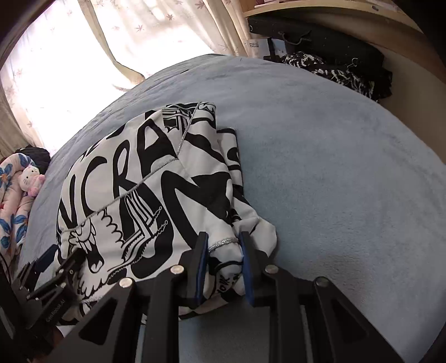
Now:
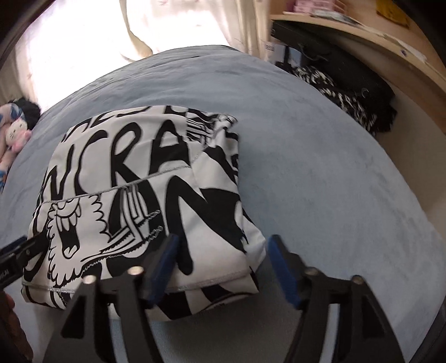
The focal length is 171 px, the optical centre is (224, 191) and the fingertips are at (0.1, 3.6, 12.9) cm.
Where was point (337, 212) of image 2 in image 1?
[354, 182]
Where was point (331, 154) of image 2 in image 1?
[334, 127]
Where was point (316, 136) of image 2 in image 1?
[315, 113]
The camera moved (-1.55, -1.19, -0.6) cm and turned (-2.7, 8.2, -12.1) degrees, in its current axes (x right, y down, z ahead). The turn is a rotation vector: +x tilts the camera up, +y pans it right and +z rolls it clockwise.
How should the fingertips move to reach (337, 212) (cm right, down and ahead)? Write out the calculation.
Match in image 1: (354, 182)
Lens distortion: too large to triangulate
Depth ≈ 14.2 cm
Right of the camera ≈ 11.3 cm
Down from the camera ≈ 2.1 cm
From the fingertips = (right, down, depth) - fingertips = (11.3, 2.1, 14.2) - (0.1, 3.6, 12.9) = (11.2, -1.5, 1.3) cm
Between the fingers? no
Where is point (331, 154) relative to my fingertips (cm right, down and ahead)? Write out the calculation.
Match in image 1: (334, 127)
Lens distortion: too large to triangulate
Depth ≈ 19.6 cm
Right of the camera ≈ 14.5 cm
Down from the camera ≈ -5.0 cm
From the fingertips = (right, down, depth) - fingertips = (14.5, -5.0, 19.6) - (0.1, 3.6, 12.9) = (14.4, -8.6, 6.7) cm
Between the fingers? no
